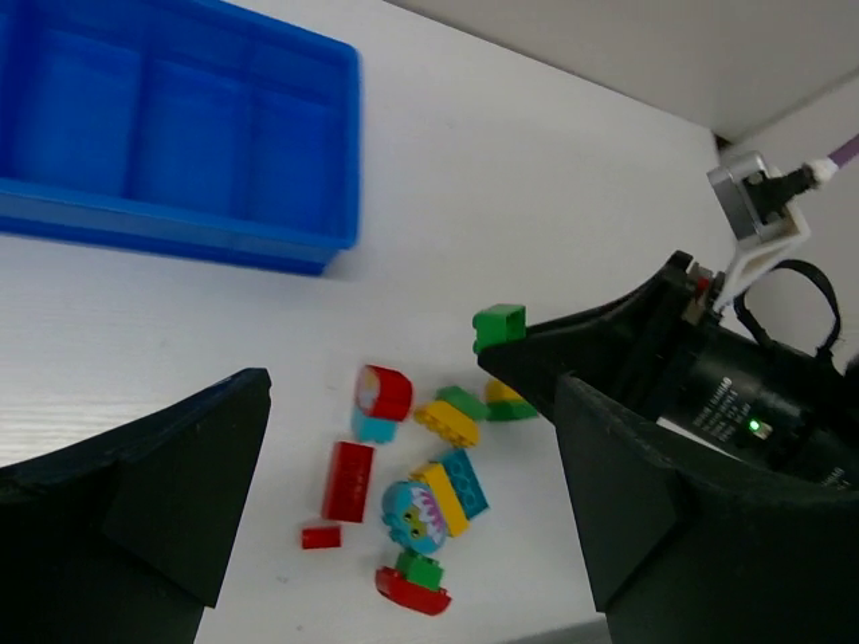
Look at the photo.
In a left-right mirrored copy of this photo, which side shows the blue tray at pixel [189, 128], right or left?

right

With x growing to the right, is centre_x minus the blue tray at pixel [189, 128]'s x greater than zero?

yes

